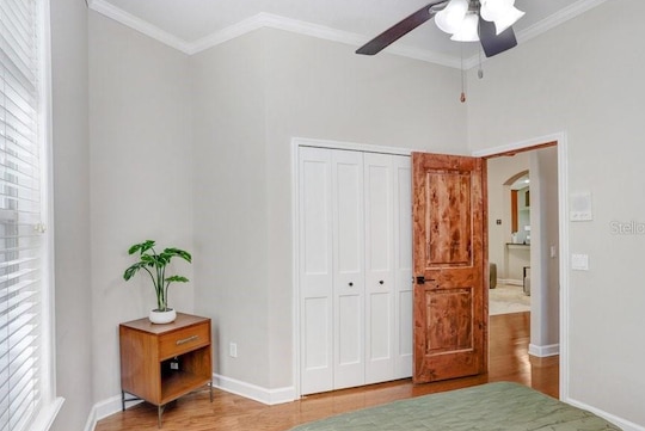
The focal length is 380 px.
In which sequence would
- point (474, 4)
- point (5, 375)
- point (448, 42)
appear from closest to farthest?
point (5, 375)
point (474, 4)
point (448, 42)

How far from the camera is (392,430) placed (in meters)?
1.46

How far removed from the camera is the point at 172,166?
3.23 meters

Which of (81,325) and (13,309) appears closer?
(13,309)

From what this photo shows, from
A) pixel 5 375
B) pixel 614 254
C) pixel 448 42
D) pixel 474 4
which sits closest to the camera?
pixel 5 375

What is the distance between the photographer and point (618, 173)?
8.87 ft

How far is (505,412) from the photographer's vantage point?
5.27ft

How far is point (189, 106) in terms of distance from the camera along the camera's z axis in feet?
11.1

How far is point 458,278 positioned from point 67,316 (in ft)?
10.3

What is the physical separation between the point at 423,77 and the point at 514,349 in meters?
3.19

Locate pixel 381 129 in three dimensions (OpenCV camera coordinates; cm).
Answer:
(52, -77, 347)

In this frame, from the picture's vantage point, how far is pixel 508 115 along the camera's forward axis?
11.5 ft

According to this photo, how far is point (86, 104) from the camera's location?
2.51 meters

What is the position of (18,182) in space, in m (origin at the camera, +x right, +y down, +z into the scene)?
(-1.16, -0.13, 1.37)

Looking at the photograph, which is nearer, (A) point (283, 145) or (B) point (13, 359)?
(B) point (13, 359)

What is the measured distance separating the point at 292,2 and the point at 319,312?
2423 mm

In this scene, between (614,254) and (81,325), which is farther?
(614,254)

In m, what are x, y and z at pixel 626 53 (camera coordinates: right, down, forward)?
(2.02, -1.08, 2.69)

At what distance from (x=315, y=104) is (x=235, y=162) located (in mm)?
831

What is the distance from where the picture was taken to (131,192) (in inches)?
115

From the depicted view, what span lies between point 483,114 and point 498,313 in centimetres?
373

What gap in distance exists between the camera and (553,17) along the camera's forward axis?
309 centimetres

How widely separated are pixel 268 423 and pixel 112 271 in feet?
5.29
